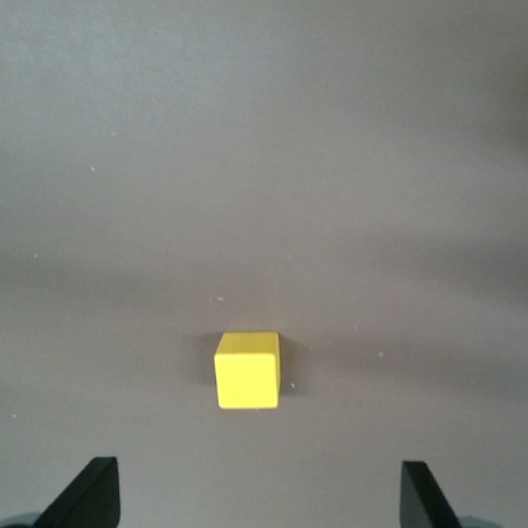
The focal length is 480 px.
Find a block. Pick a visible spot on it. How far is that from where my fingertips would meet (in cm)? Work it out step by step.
Where the fingertips would meet: pixel (264, 472), depth ≈ 16.4 cm
Block: pixel (247, 357), depth ≈ 38.8 cm
Forward = object depth − fingertip depth = 38.8 − 16.4 = 22.4 cm
Right of the fingertips ≈ -2.8 cm
Down from the fingertips ≈ -1.2 cm
Distance = √(forward² + right² + down²) = √(22.4² + (-2.8)² + (-1.2)²) = 22.6 cm
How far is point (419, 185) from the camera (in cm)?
38.9
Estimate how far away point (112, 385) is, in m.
0.459
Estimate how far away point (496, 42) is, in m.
0.355
